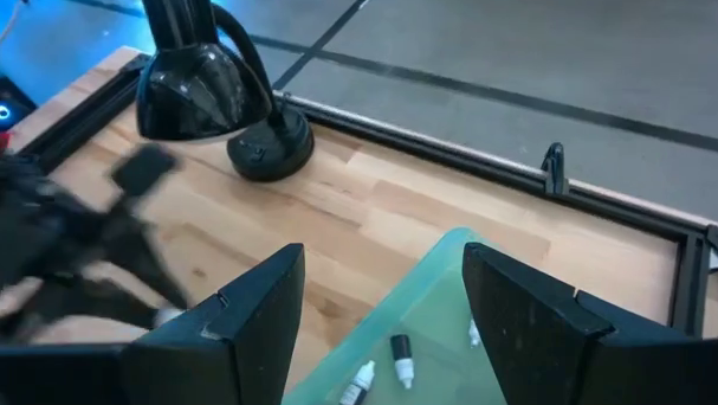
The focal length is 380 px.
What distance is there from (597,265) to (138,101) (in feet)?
1.613

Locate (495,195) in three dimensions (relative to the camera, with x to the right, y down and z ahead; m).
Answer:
(0.171, -0.008, 0.487)

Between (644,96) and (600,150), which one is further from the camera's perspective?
(644,96)

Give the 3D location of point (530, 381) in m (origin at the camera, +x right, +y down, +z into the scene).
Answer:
(0.035, 0.036, 0.079)

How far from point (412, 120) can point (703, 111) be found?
1238mm

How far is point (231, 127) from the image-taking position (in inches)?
13.65

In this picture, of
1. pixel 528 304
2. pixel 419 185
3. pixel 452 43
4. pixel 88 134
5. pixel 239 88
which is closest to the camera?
pixel 528 304

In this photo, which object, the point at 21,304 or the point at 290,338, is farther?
the point at 21,304

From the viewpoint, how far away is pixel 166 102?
335 millimetres

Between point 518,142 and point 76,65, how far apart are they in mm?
2758

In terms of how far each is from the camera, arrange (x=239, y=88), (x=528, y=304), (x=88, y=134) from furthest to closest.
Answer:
(x=88, y=134) > (x=239, y=88) > (x=528, y=304)

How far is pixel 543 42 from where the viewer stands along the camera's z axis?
6.737ft

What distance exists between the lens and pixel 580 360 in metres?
0.064

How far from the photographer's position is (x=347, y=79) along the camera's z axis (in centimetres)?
209.3

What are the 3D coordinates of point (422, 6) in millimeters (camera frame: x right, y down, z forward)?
(402, -1232, 2404)

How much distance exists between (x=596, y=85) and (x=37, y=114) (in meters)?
2.096

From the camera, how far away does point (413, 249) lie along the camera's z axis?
46.0 cm

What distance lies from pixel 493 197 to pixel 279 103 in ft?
1.143

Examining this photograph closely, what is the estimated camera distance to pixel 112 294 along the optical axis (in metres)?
0.290

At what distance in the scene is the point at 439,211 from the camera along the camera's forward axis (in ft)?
1.594

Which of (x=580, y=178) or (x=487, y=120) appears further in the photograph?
(x=487, y=120)

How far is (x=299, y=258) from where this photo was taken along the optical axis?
9.5 cm

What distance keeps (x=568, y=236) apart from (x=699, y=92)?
187.1 cm
